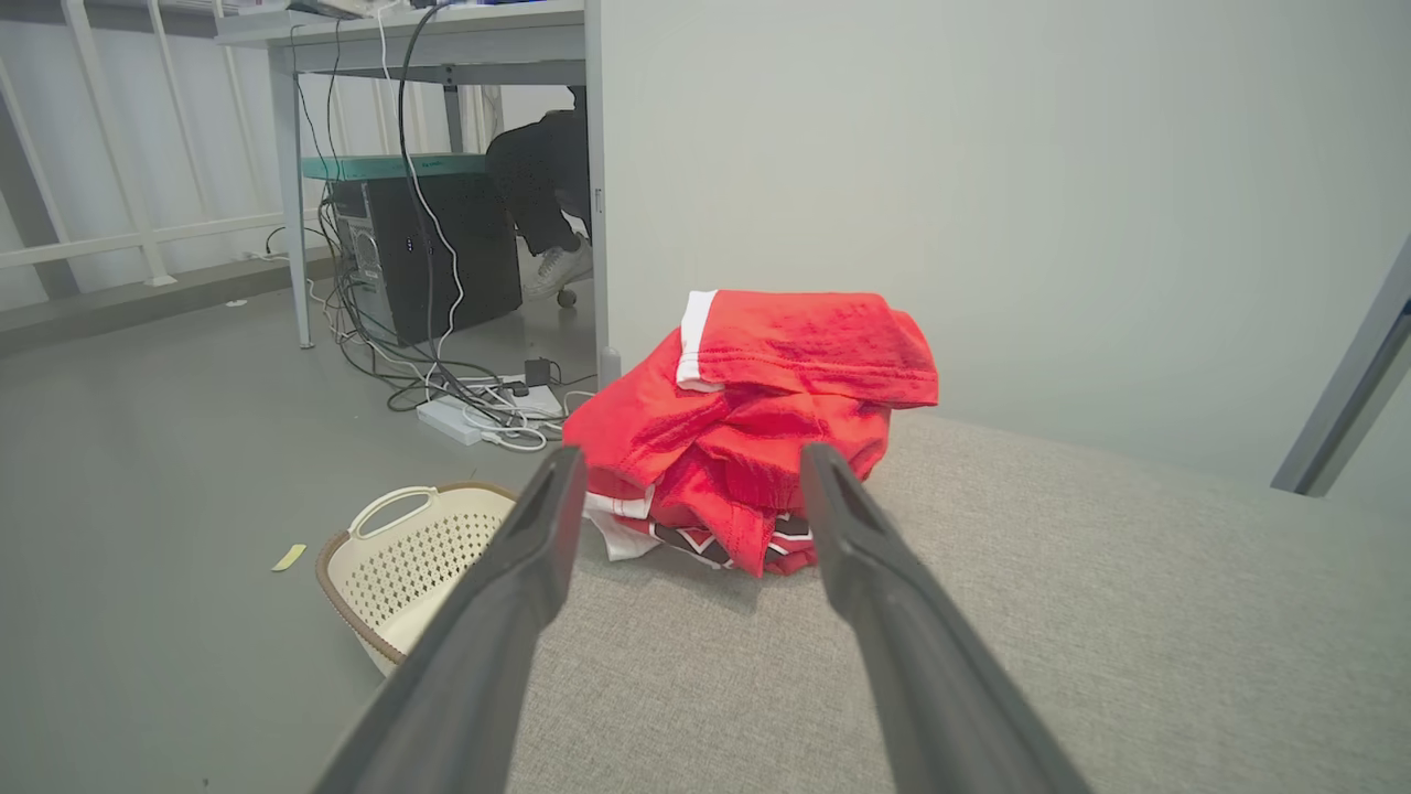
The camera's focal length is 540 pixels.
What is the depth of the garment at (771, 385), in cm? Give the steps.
True span ≈ 18.7 cm
Endpoints: (641, 557), (842, 293)
Apparent span = √((842 − 641)² + (557 − 293)²) = 332 px
Distance = focal length × true span / apparent span = 540 × 18.7 / 332 = 30.4 cm
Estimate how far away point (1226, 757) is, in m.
0.214
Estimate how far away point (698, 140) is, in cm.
77.2
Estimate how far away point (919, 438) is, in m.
0.458
